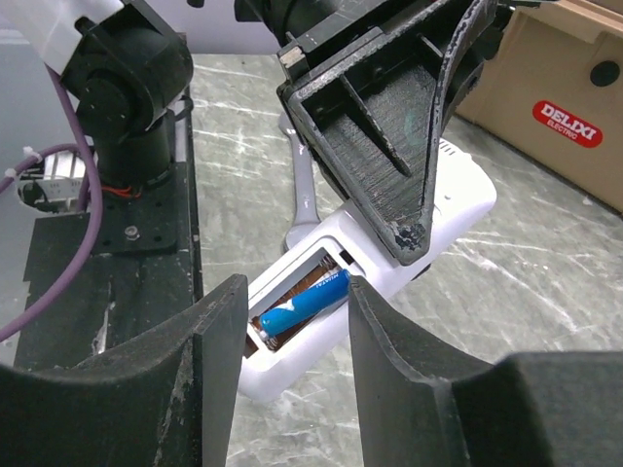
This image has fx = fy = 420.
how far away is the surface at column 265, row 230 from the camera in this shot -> 39.0 cm
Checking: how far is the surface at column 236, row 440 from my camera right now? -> 27.3 cm
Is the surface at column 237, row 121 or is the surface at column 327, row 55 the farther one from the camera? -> the surface at column 237, row 121
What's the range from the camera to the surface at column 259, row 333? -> 17.6 cm
